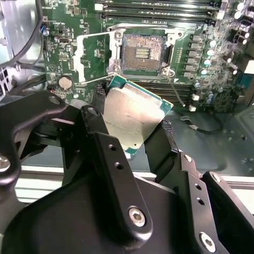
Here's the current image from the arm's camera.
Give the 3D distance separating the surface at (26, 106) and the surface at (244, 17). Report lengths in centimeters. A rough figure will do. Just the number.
30
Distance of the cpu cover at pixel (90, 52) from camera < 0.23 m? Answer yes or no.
No.
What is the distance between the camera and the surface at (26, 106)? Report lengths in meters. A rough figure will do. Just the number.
0.09
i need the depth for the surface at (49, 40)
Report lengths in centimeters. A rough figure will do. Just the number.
29
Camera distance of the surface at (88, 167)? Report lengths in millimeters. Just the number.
90
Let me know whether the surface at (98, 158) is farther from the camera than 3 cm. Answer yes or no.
Yes.
